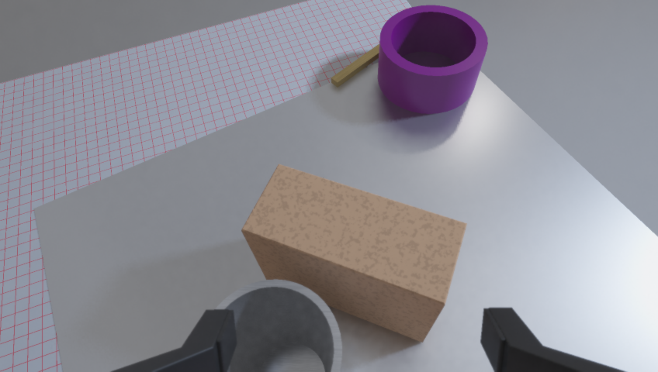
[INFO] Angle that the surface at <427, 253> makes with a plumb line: 90 degrees
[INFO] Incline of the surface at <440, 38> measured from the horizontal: 90 degrees
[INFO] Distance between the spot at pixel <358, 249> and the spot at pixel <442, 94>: 8.0 in
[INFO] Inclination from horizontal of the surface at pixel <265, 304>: 85 degrees
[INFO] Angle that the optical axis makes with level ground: 58 degrees
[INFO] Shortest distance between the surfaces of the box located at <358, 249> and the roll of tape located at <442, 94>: 5.9 in
